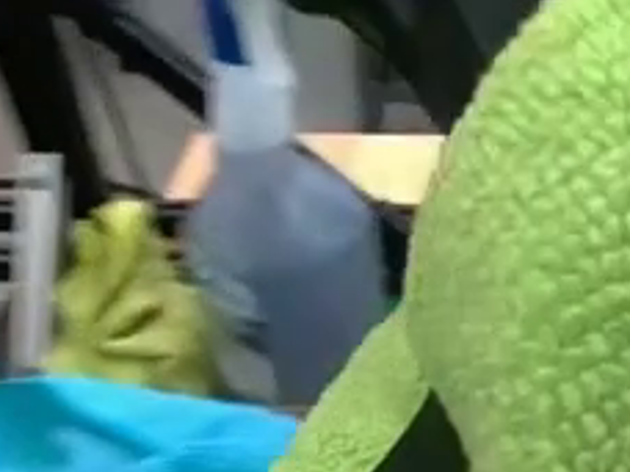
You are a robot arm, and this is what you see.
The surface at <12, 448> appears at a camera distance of 0.42 m.
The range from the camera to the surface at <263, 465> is 0.37 m.
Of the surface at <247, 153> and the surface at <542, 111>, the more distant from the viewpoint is the surface at <247, 153>.
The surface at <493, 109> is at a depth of 0.08 m.
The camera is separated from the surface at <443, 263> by 0.08 m.
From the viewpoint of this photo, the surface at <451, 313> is 0.07 m away.
